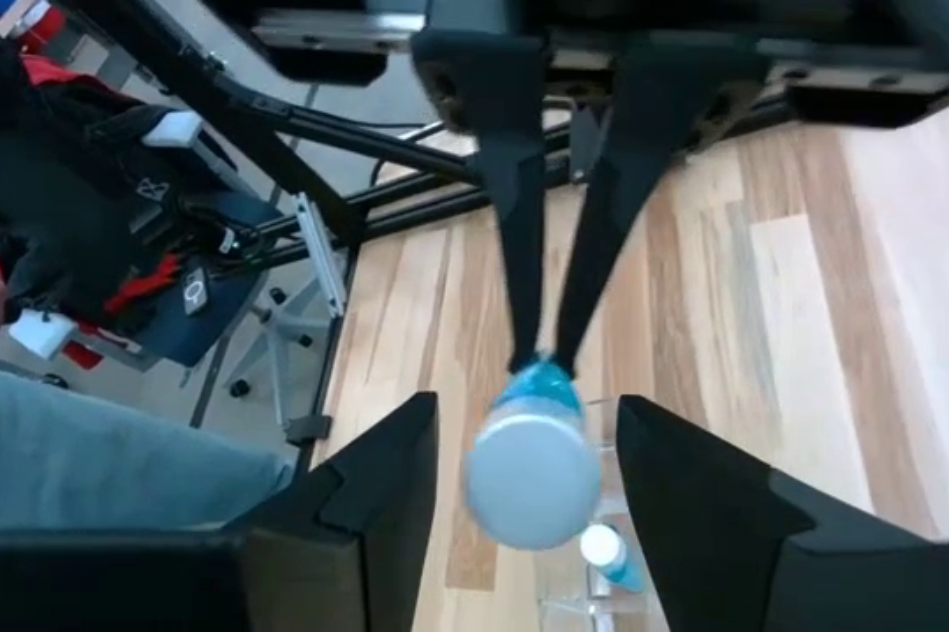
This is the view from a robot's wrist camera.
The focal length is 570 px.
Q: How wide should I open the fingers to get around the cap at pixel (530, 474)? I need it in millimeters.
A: 21
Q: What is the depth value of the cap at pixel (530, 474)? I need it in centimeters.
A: 8.7
